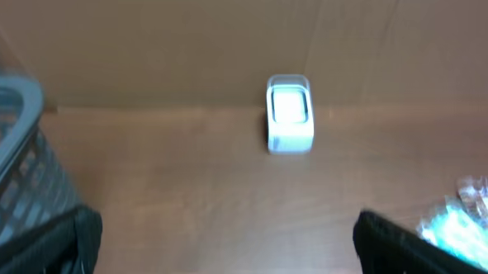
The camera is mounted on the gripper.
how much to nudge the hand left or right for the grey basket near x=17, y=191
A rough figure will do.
Roughly 8 in left for the grey basket near x=17, y=191.
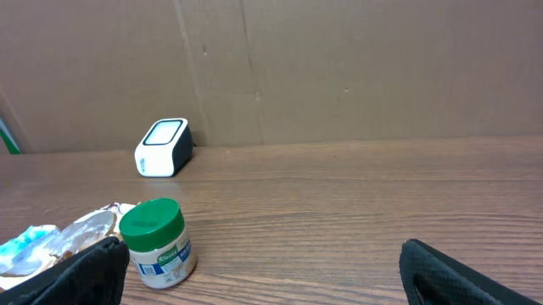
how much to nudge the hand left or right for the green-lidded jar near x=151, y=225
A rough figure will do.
Roughly 5 in left for the green-lidded jar near x=151, y=225.
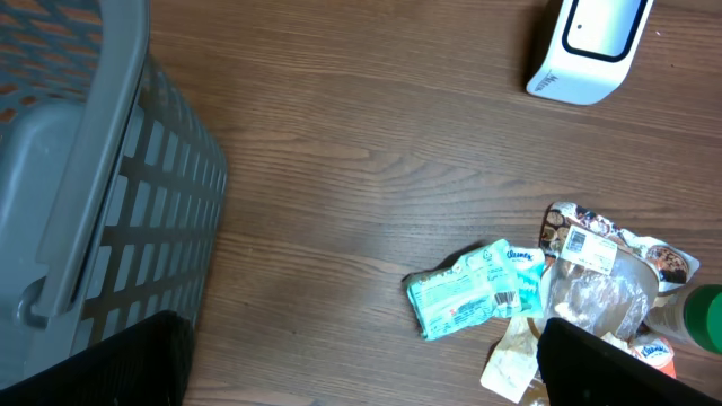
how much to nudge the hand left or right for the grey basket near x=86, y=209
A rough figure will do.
Roughly 4 in left for the grey basket near x=86, y=209.
